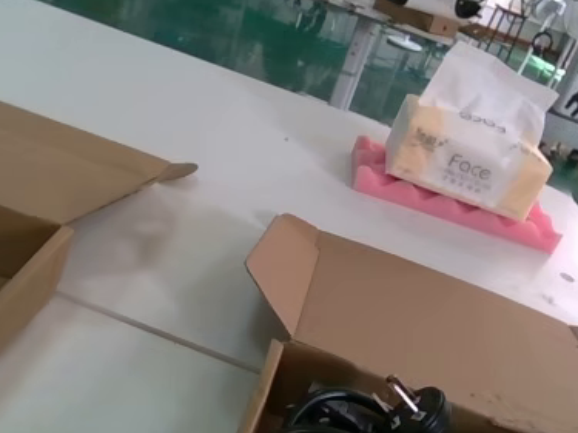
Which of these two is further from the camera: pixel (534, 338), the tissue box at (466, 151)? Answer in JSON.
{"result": "tissue box at (466, 151)"}
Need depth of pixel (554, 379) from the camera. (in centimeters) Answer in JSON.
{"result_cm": 38.8}
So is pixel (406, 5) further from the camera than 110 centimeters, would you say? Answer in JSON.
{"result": true}
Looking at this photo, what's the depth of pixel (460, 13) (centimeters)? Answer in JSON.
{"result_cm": 181.5}
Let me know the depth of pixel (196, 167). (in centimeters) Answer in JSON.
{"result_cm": 58.4}
